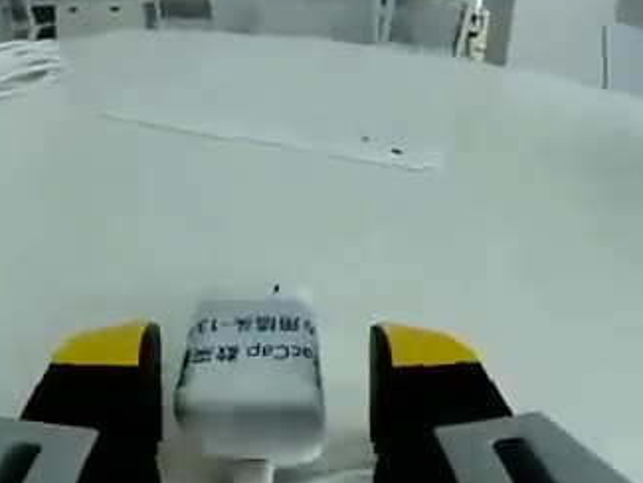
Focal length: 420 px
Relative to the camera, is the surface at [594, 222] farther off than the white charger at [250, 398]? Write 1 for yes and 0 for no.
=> 1
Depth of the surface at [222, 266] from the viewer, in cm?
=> About 18.4 cm.
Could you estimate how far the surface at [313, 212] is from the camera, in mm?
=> About 228 mm.
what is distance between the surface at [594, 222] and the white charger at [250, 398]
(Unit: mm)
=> About 255 mm.
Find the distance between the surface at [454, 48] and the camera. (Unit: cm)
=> About 192.0 cm.
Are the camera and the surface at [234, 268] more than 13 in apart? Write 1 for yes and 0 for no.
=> 0
